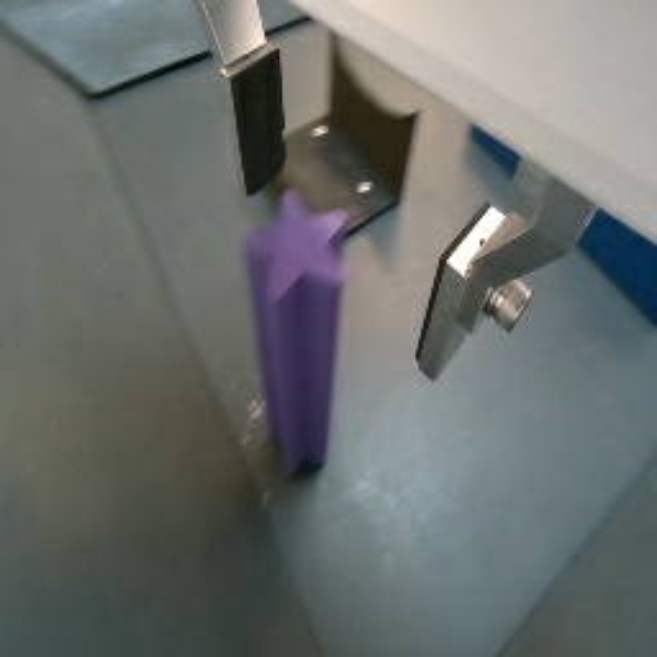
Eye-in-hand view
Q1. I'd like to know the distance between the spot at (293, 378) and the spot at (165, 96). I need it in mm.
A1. I get 375 mm.

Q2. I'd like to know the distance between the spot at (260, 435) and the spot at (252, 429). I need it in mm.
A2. I get 6 mm.

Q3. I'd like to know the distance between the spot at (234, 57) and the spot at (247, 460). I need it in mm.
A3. I get 203 mm.

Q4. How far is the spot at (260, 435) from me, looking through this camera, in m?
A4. About 0.285 m.

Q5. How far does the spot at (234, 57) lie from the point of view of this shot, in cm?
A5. Maybe 12.4 cm.

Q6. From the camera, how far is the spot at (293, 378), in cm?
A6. 19.4 cm.

